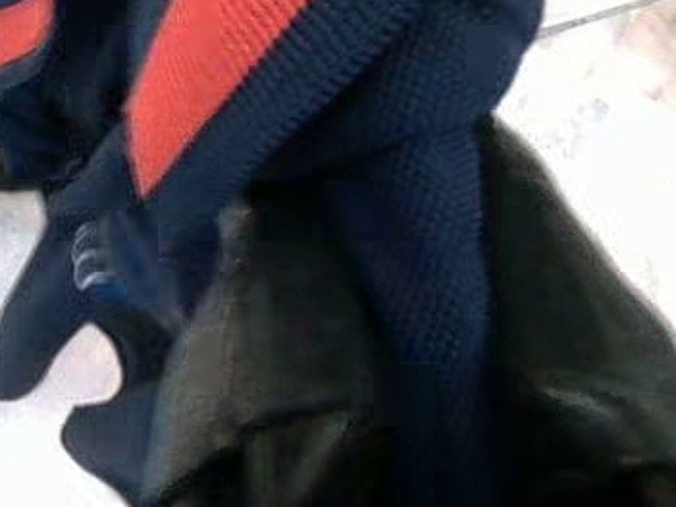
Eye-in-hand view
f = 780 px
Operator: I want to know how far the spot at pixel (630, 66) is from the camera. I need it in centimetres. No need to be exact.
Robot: About 102cm.
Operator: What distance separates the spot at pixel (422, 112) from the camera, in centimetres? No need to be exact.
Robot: 6cm, roughly.
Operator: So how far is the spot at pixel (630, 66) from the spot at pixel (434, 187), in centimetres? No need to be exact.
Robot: I get 106cm.
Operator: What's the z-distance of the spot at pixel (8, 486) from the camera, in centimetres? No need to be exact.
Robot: It's about 71cm away.
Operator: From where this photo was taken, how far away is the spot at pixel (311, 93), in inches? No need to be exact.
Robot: Approximately 2in.
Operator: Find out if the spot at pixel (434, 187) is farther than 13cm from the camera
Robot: nope
